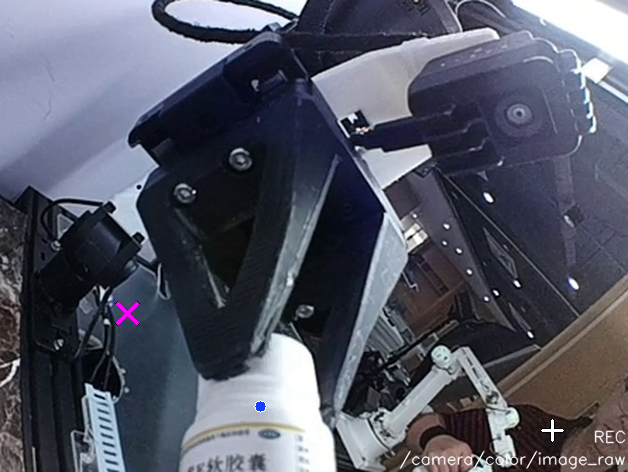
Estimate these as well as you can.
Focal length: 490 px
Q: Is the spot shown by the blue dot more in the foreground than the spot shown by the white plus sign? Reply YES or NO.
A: YES
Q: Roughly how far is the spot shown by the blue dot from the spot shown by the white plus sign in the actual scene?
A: 112.6 cm
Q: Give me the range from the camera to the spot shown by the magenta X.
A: 67.8 cm
